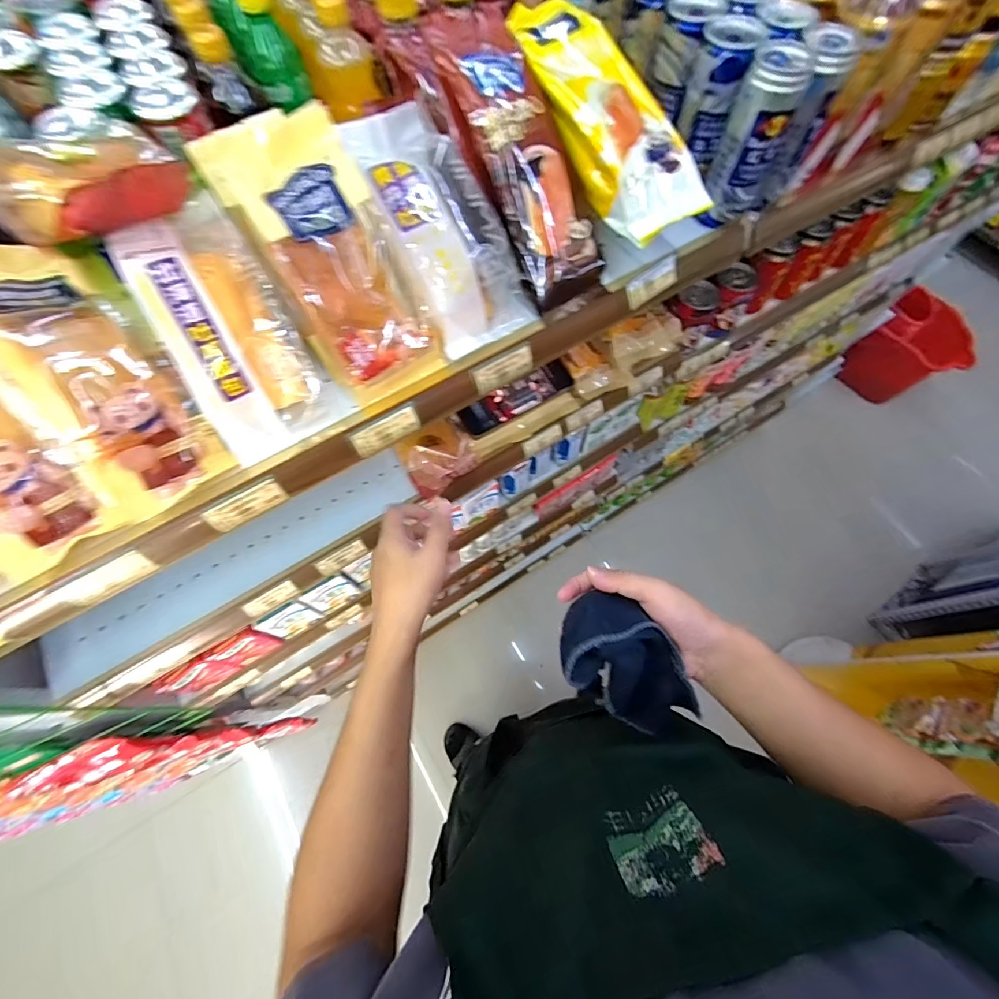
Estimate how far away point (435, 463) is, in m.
0.538
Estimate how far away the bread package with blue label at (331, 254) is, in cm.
33.4
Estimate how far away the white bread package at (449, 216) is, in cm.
37.3
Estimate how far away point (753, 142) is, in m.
0.386
